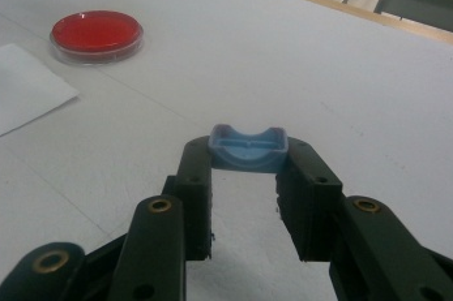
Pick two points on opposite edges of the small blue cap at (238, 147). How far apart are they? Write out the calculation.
True size: about 2.2 cm
Edges: (209, 146), (286, 151)
Size in the image = sqrt((286 - 209)^2 + (151 - 146)^2) = 77 px
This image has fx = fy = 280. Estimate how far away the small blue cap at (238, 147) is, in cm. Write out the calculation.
Distance from the camera = focal length * true size / size in the image = 280 * 2.2 / 77 = 8.0 cm
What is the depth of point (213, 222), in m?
0.150
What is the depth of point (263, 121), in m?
0.209
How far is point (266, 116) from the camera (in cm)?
21.3
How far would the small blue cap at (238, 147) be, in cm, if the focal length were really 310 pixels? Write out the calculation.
Distance from the camera = focal length * true size / size in the image = 310 * 2.2 / 77 = 8.9 cm
